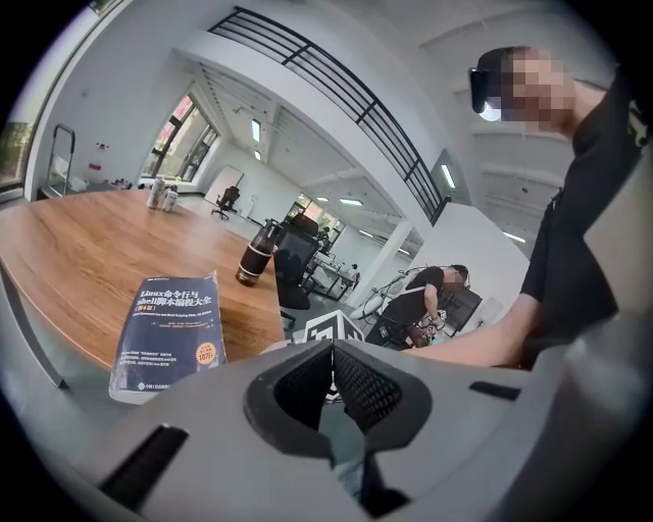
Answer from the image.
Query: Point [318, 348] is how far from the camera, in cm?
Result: 9cm
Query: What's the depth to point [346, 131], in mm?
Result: 1911mm
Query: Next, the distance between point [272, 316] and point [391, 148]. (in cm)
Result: 341cm
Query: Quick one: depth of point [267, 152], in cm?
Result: 435cm
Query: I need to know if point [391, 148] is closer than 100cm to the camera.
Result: no
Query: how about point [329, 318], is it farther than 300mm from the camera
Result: no
